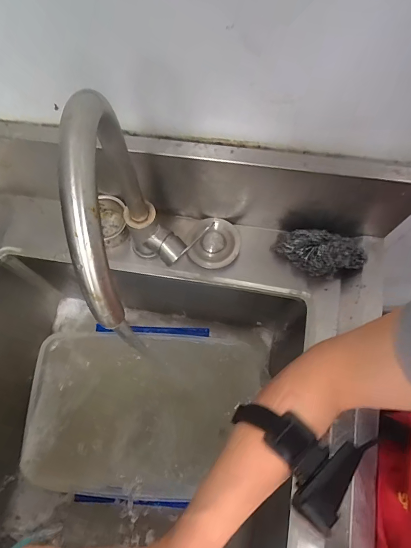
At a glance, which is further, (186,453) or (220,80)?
(186,453)

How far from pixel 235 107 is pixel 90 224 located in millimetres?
274

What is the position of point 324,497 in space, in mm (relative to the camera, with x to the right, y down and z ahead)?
(99, 187, 267)

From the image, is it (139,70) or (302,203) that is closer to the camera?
(139,70)

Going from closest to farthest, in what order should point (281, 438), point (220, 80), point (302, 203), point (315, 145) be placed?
point (281, 438), point (220, 80), point (315, 145), point (302, 203)

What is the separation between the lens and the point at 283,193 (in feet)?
1.567

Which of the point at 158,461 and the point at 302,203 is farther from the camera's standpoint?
the point at 158,461

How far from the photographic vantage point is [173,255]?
494 mm

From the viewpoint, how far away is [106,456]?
0.559 meters

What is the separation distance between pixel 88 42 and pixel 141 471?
61.6 centimetres

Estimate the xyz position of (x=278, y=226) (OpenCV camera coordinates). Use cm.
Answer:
(11.5, -7.2, 55.4)

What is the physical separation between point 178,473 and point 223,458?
35.9 cm

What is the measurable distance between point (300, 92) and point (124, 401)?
0.541 meters

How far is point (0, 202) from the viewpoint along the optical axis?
0.565 metres

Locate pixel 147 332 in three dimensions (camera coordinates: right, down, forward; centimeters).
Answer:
(-11.8, 12.1, 66.4)

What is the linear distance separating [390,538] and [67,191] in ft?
1.639

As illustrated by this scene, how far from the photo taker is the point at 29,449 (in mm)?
566

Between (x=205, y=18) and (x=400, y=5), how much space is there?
5.89 inches

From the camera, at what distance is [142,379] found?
613 mm

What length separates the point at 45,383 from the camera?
24.48 inches

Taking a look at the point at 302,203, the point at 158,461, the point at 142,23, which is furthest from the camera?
the point at 158,461

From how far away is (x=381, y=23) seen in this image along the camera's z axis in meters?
0.313

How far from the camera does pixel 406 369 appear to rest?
23.2 centimetres
